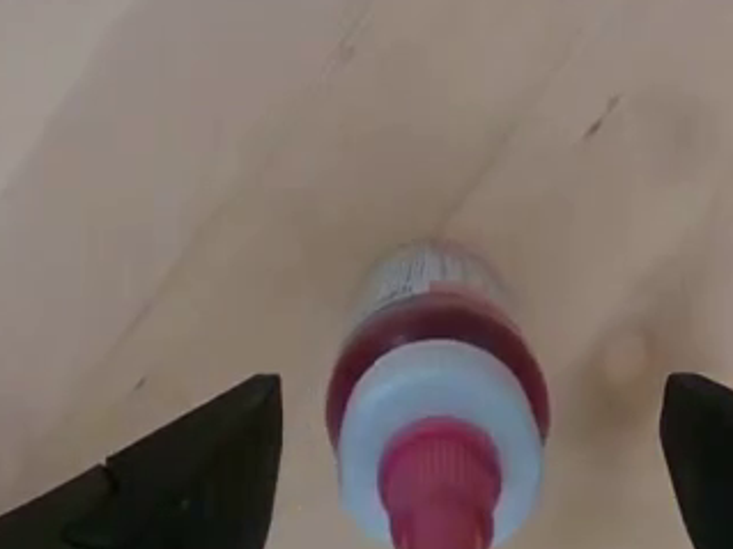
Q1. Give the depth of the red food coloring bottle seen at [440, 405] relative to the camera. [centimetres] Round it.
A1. 11 centimetres.

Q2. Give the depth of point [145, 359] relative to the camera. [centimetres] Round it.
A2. 20 centimetres.

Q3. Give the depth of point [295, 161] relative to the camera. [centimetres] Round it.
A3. 19 centimetres.

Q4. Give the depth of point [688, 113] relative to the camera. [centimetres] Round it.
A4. 18 centimetres.

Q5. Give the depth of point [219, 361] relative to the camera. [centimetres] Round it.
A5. 20 centimetres.

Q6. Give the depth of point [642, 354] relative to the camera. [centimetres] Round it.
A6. 19 centimetres.

